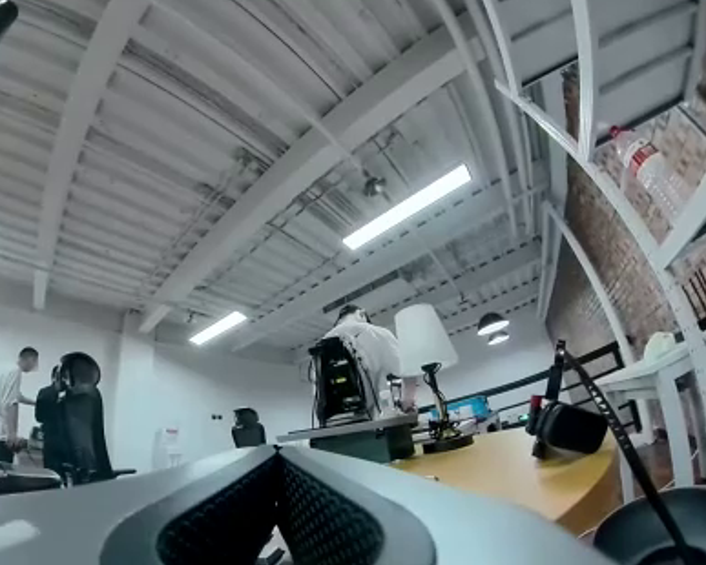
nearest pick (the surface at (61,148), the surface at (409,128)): the surface at (61,148)
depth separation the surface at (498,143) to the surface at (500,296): 3.03 metres
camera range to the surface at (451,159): 2.86 metres
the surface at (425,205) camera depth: 2.47 metres
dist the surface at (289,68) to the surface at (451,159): 1.83 metres
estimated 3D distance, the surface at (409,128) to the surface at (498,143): 0.80 metres
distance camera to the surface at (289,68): 1.79 metres
